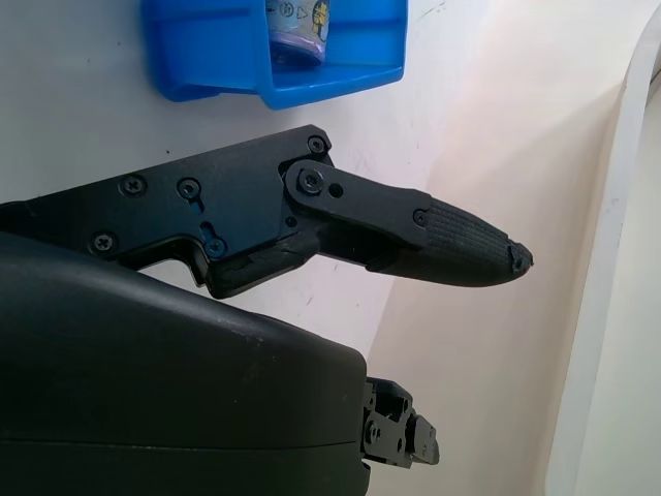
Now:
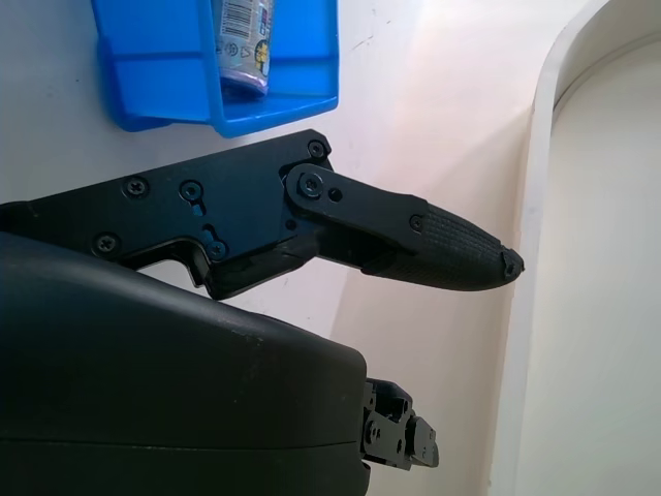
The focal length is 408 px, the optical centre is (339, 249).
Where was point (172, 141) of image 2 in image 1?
[221, 112]
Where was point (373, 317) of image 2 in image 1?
[422, 306]
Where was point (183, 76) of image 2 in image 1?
[230, 40]
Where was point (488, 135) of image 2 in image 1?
[566, 115]
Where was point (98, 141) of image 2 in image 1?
[141, 111]
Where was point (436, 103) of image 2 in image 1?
[509, 77]
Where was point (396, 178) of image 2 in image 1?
[458, 158]
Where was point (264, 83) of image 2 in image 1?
[322, 48]
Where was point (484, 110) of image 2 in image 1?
[565, 85]
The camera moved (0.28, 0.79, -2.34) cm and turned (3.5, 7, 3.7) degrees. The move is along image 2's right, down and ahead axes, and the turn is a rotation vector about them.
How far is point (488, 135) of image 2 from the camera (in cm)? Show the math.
Same point in image 1: (566, 115)
Lens distortion: small
With the camera's turn undone = (566, 115) rotated by (-3.5, -7, -3.7) degrees = (494, 137)
Parallax in x = 494 - 488 = 6 px, too small to triangulate
Estimated depth ~ 58.1 cm
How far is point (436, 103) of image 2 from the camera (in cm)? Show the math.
Same point in image 1: (509, 77)
Lens distortion: small
With the camera's turn undone = (509, 77) rotated by (-3.5, -7, -3.7) degrees = (440, 103)
Parallax in x = 440 - 436 = 4 px, too small to triangulate
Estimated depth ~ 61.7 cm
